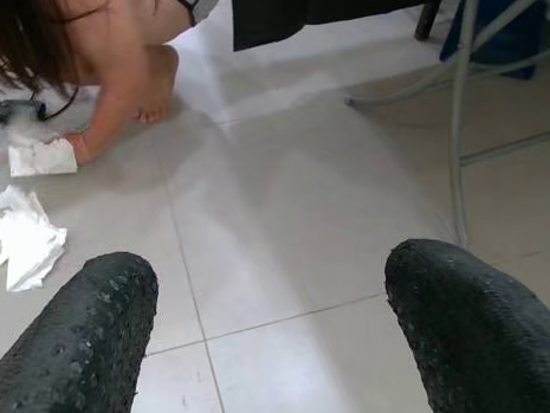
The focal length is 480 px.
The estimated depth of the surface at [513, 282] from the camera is 8 cm.
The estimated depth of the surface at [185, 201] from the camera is 114 cm.
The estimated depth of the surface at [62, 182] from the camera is 116 cm.
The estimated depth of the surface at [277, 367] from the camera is 91 cm.
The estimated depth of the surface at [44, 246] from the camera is 104 cm.
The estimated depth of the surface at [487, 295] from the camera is 8 cm.
